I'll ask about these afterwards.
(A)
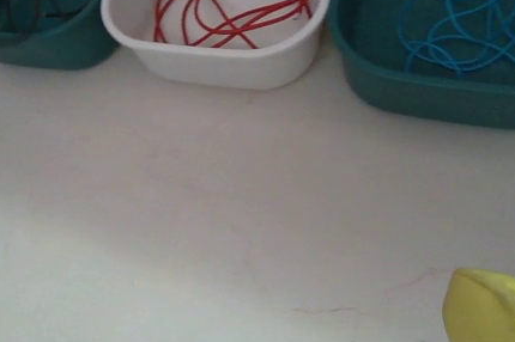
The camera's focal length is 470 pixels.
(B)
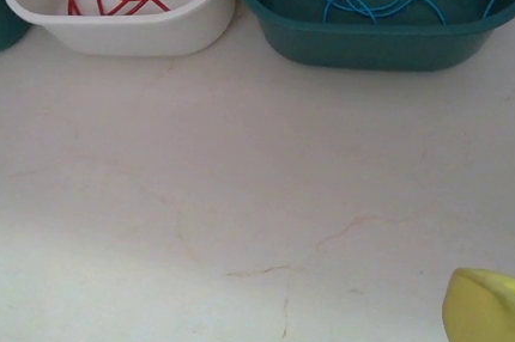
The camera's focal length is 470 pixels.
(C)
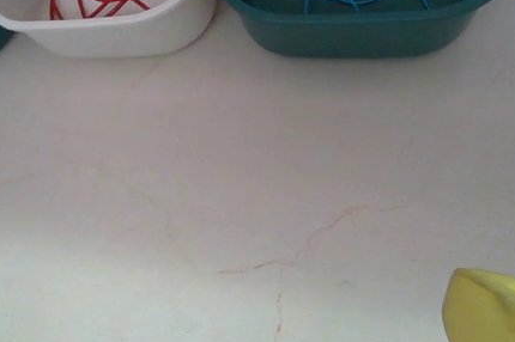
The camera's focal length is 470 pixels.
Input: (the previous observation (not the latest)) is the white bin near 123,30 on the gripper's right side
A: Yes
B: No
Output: B
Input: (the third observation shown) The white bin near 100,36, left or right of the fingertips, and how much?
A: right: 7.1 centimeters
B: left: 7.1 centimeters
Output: B
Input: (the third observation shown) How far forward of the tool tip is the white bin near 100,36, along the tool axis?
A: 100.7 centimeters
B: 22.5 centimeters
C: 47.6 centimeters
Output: B
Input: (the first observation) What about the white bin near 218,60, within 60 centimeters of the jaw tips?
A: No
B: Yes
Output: B
